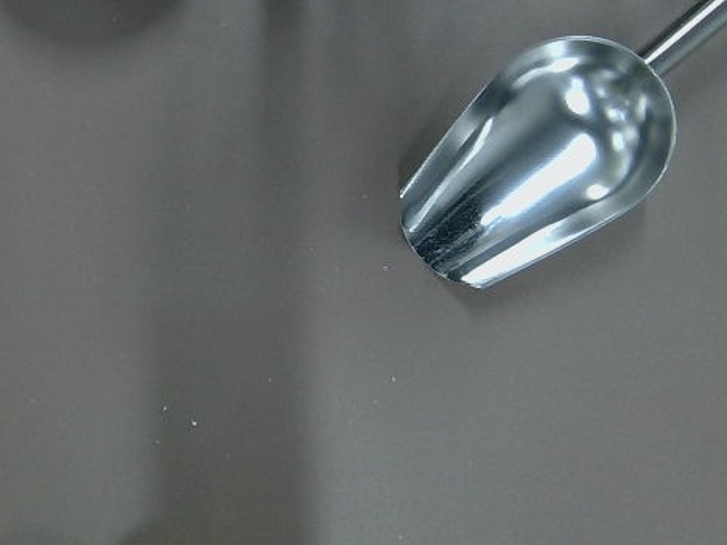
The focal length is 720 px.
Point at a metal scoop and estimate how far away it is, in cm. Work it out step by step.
Position in the image: (562, 142)
Edges: (559, 39), (643, 196)
Span in the image = sqrt((643 - 559)**2 + (196 - 39)**2) = 178 px
Physical span ~ 9.1 cm
Depth = focal length * physical span / span in the image = 720 * 9.1 / 178 = 36.8 cm
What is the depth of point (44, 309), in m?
0.439
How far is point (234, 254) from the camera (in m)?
0.427
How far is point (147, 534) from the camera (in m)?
0.421
